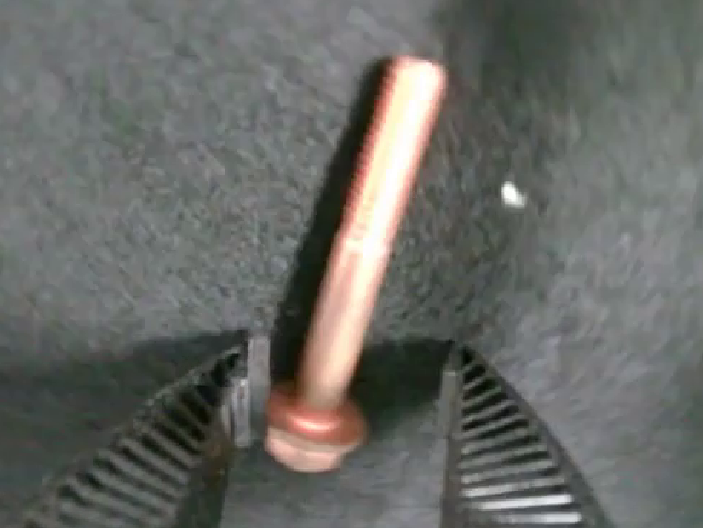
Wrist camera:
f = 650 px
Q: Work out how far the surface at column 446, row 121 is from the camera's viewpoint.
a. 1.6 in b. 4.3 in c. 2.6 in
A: b
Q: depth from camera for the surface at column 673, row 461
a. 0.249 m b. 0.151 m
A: b
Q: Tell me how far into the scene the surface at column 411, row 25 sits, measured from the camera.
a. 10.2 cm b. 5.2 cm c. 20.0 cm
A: a
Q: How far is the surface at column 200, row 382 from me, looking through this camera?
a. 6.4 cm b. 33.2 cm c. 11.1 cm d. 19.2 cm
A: c
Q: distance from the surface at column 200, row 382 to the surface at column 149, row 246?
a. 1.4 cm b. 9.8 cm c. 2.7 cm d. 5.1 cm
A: c
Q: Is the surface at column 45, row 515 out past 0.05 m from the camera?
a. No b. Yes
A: b
